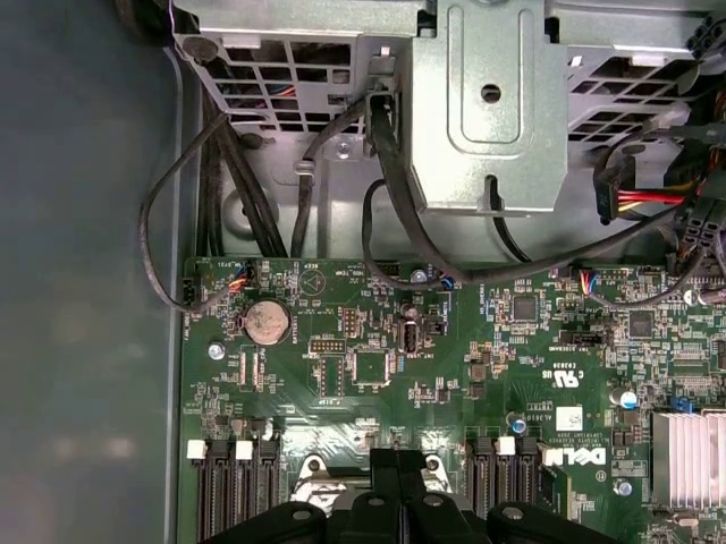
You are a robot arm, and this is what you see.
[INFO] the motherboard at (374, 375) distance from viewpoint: 8.3 inches
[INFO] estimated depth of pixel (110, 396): 6.0 inches
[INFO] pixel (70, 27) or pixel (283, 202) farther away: Pixel (283, 202)
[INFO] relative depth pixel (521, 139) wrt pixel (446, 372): -3.1 inches
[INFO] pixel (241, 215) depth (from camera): 8.9 inches
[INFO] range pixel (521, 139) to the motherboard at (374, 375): 4.9 inches
